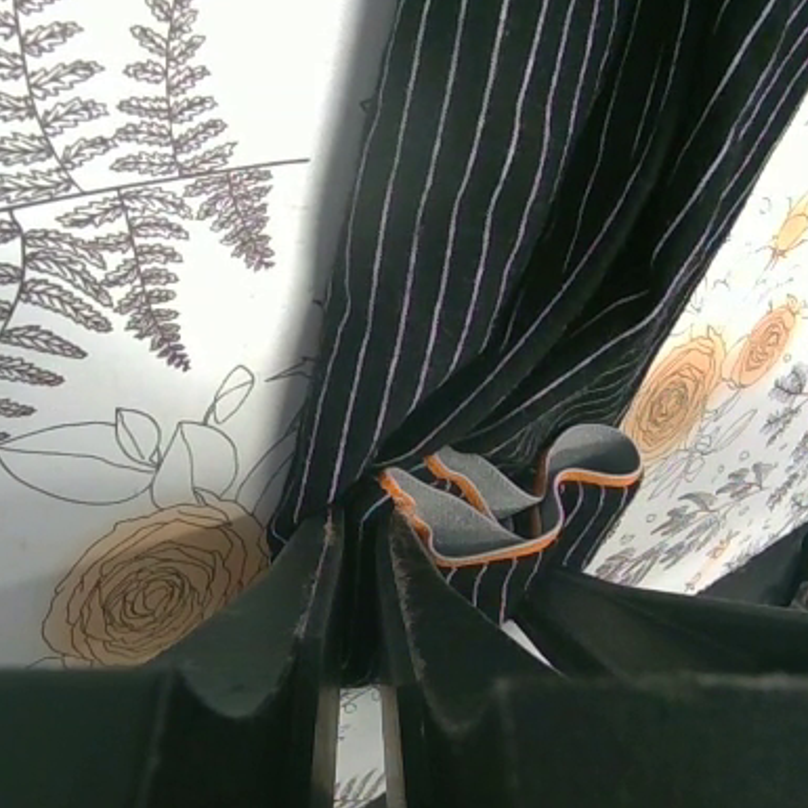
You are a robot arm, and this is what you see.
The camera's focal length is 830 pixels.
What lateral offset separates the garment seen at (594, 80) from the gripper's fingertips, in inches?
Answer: 1.5 in right
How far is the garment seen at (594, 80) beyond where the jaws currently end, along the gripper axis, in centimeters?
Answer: 4.5 cm
